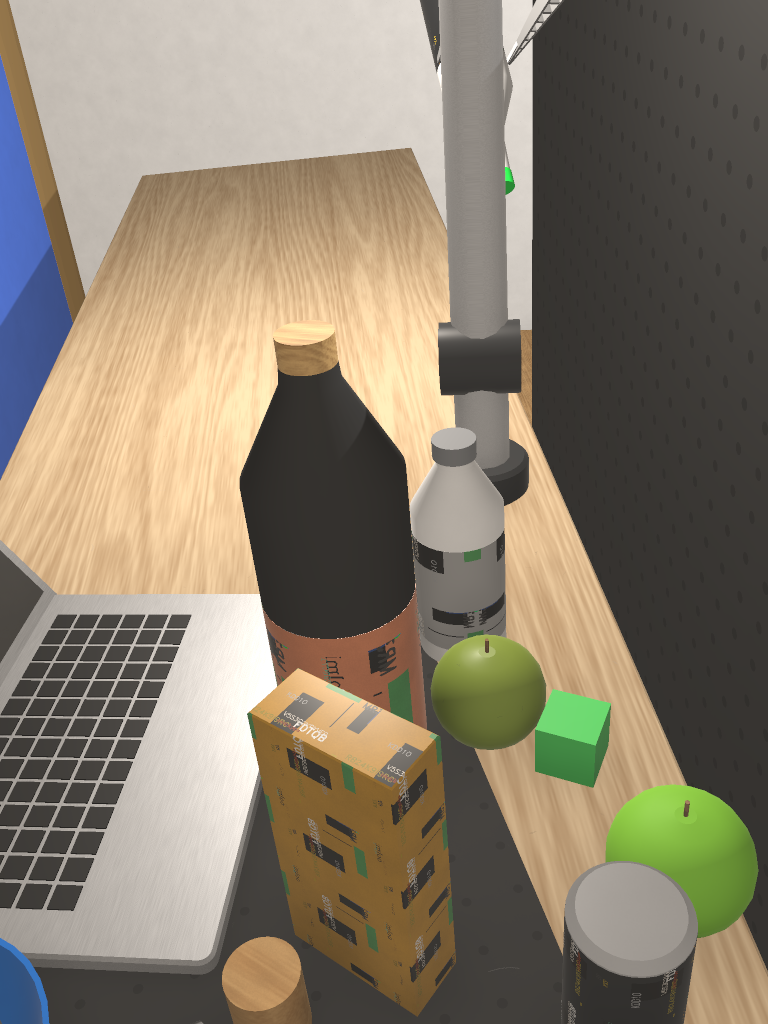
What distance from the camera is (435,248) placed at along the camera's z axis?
1502 mm

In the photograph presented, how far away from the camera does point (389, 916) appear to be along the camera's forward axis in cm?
47.4

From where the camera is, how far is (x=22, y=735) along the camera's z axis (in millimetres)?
688

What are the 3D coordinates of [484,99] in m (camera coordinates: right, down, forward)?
(0.078, -0.321, 0.771)

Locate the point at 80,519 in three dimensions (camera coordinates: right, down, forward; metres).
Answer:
(-0.288, 0.007, 0.943)

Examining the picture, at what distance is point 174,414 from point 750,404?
0.637 metres

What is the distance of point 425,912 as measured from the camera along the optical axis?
481 millimetres

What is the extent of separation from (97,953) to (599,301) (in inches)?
54.03

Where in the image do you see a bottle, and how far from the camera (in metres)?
(333,532), 0.490 metres

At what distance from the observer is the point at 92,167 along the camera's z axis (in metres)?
3.379

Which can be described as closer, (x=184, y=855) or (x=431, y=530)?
(x=184, y=855)

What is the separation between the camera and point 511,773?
644mm

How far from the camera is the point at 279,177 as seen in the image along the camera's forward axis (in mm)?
1915

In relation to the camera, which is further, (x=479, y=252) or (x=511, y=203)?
(x=511, y=203)

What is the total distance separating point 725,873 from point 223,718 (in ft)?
1.118

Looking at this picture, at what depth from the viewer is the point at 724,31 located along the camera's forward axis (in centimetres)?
104.6

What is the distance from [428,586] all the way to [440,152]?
2.753 meters

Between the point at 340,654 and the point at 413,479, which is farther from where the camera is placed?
the point at 413,479
